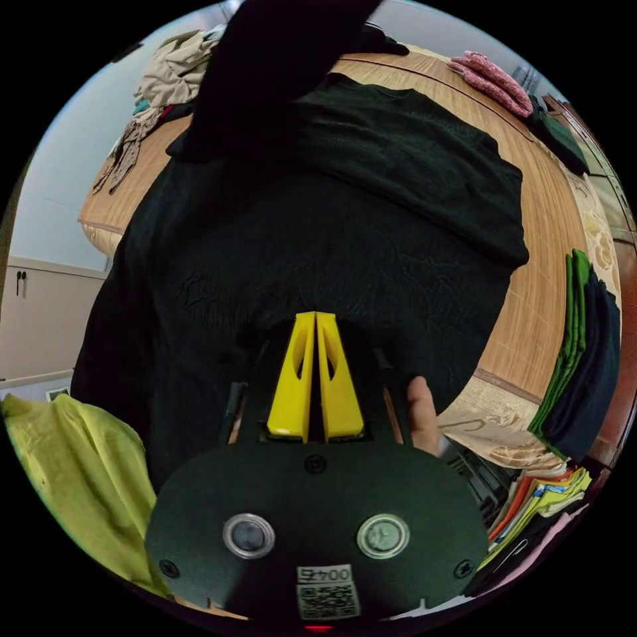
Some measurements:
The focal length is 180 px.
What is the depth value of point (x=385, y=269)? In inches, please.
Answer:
Maybe 7.1in.
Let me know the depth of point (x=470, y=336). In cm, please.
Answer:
I'd say 16.2cm.
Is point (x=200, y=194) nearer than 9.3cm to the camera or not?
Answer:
no
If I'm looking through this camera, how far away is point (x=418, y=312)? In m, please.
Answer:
It's roughly 0.175m from the lens.
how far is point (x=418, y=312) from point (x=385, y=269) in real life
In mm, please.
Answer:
56mm or so.
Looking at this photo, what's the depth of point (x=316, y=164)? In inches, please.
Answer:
7.3in from the camera.
